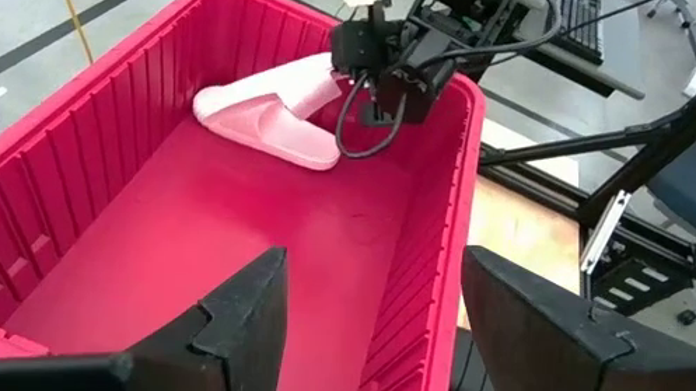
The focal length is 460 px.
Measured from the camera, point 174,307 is 52.2 cm away.
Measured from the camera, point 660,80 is 346.9 cm away.
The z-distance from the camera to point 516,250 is 77.8 cm.
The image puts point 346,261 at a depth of 62.8 cm.
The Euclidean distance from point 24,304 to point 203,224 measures 21.2 cm.
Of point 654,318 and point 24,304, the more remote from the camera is point 654,318.
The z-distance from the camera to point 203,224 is 59.5 cm.
